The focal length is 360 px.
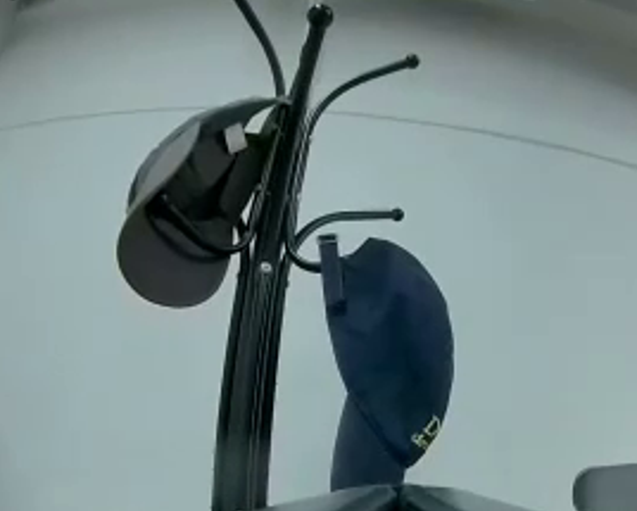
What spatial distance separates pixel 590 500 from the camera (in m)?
0.094

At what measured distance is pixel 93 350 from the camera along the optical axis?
101.6 centimetres

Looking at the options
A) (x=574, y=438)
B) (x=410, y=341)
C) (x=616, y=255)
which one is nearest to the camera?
(x=410, y=341)

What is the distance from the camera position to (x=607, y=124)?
1.301 m

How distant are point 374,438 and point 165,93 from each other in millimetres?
1602

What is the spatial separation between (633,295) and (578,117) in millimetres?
848

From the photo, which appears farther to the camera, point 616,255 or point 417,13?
point 417,13

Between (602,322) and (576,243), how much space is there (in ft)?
0.973

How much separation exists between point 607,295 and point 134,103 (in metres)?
1.969

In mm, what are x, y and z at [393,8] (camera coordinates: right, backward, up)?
(324, -1656, 1266)

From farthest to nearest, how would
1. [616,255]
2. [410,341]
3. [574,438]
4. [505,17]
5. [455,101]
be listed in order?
[505,17]
[455,101]
[616,255]
[574,438]
[410,341]

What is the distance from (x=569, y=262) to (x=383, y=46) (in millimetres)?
1216

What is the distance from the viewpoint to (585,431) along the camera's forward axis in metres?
0.802

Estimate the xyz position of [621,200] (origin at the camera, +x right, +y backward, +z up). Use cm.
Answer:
(119.1, -113.4, 26.7)

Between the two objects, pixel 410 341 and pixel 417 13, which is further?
pixel 417 13

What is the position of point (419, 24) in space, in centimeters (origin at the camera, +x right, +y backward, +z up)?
(43.9, -158.7, 113.8)

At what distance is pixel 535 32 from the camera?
158.1cm

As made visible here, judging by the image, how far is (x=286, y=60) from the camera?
58.61 inches

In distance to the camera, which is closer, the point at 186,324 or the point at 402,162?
the point at 186,324

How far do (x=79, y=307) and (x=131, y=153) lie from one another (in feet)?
1.960

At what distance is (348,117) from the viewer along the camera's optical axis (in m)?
1.327

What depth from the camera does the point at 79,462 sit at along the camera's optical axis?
34.64 inches

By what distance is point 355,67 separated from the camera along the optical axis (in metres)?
1.461
